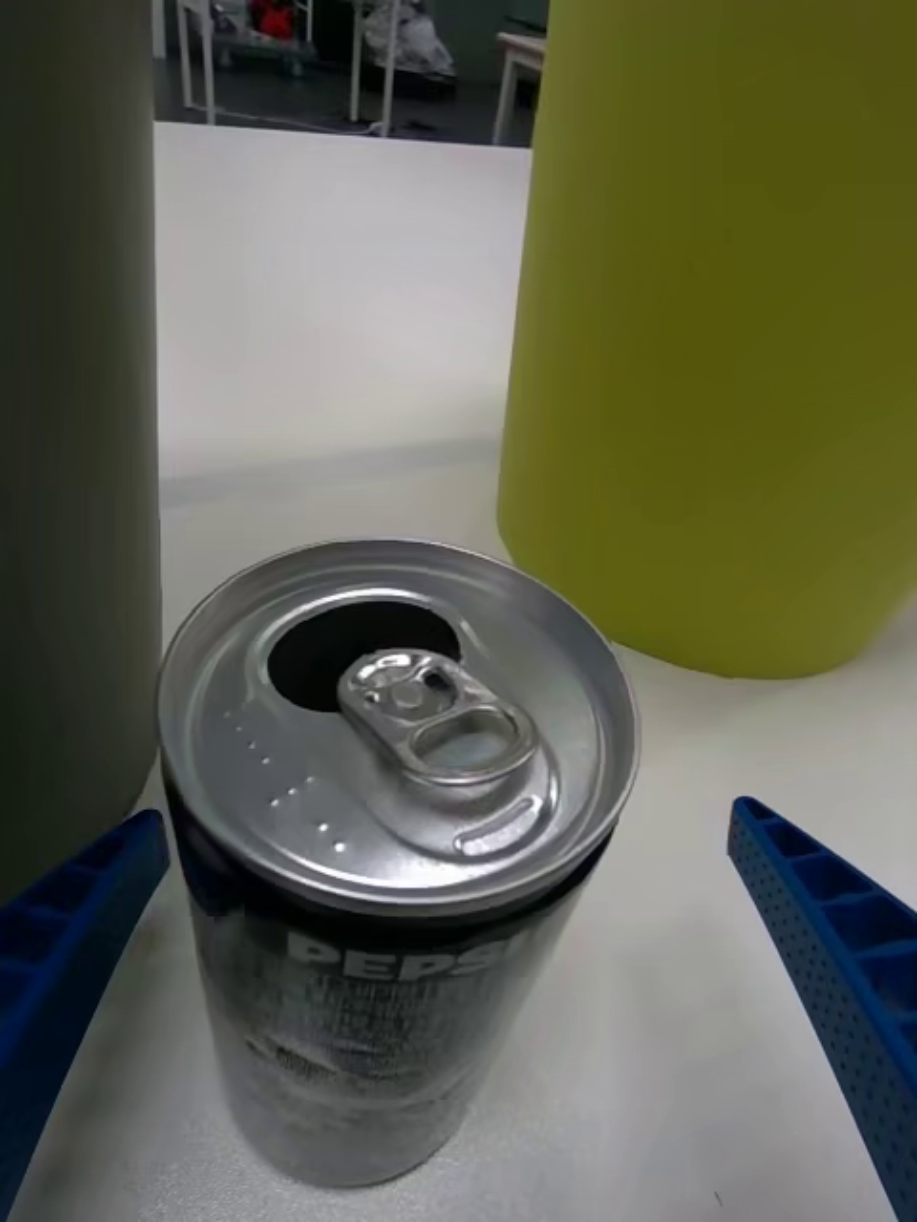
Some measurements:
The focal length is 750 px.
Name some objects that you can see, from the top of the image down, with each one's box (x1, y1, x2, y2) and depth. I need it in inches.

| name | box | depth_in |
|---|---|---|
| yellow-green cylinder | [499, 0, 917, 678] | 7.8 |
| dark gray cylinder | [0, 0, 160, 903] | 4.9 |
| red object | [250, 0, 294, 40] | 148.9 |
| clear plastic bag | [365, 0, 455, 76] | 152.4 |
| white table | [13, 126, 917, 1222] | 16.9 |
| silver pepsi can | [159, 540, 638, 1186] | 3.1 |

